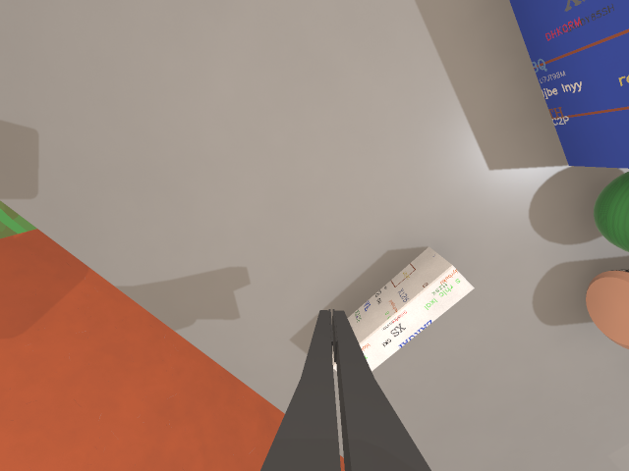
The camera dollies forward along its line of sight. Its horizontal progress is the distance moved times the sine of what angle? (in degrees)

16 deg.

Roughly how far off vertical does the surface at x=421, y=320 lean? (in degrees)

90 deg.

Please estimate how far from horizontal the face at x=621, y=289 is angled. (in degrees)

90 deg.

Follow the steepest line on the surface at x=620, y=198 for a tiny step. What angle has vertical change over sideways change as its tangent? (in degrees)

89 deg.

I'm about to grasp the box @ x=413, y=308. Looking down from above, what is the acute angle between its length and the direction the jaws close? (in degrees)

46 deg.

